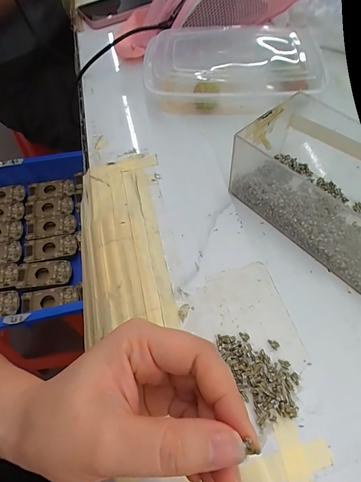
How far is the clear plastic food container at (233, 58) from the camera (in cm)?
37.5
